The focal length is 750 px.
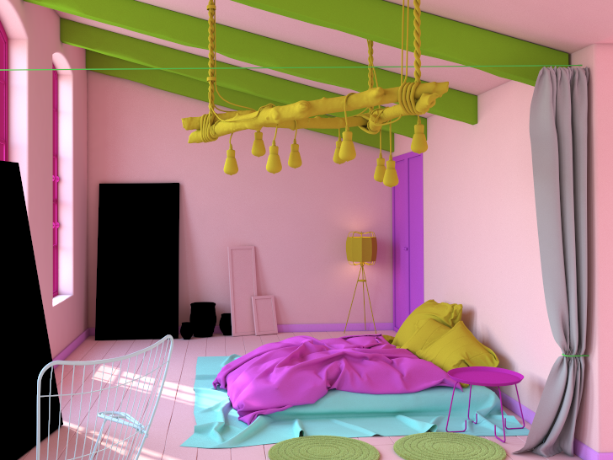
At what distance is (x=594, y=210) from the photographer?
5.25 metres

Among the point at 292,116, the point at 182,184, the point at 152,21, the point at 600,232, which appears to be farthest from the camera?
the point at 182,184

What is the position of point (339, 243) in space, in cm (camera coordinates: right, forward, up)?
(49, 1114, -20)

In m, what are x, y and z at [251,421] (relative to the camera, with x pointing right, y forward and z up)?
(-0.46, 6.23, -1.58)

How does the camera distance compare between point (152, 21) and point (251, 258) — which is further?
point (251, 258)

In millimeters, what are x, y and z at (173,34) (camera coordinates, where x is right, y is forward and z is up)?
(-1297, 7152, 1896)

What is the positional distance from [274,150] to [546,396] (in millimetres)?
2667

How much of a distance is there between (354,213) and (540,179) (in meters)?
5.90

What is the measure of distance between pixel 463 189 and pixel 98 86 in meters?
5.64

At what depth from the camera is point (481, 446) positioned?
5649 mm

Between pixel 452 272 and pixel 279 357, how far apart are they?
2.38 metres

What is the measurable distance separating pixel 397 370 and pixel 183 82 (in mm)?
5716

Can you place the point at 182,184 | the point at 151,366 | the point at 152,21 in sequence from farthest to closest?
the point at 182,184
the point at 151,366
the point at 152,21

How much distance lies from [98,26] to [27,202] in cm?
260

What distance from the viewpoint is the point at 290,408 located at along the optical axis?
6435 mm

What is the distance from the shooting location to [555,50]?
18.1 ft

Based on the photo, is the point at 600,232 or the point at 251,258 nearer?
the point at 600,232

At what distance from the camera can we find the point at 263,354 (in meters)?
7.48

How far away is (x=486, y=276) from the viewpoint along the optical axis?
7372 millimetres

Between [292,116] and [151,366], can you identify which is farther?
[151,366]

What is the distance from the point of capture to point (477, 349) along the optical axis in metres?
6.91

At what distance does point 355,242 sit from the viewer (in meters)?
10.7

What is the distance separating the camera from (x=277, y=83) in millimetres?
9107
